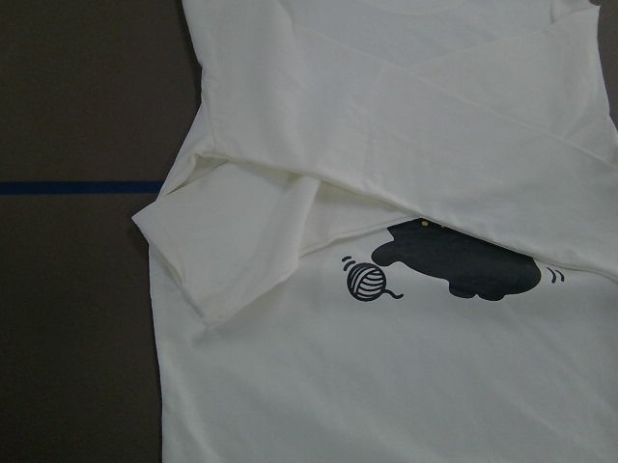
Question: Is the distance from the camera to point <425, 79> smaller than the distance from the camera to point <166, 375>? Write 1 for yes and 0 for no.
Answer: 0

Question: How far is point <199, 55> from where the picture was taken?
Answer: 0.384m

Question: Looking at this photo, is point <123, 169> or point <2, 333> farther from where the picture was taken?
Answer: Point <123, 169>

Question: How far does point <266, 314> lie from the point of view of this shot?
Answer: 0.334m

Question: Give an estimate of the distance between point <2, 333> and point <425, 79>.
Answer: 0.402m

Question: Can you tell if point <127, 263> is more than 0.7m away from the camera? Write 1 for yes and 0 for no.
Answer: 0

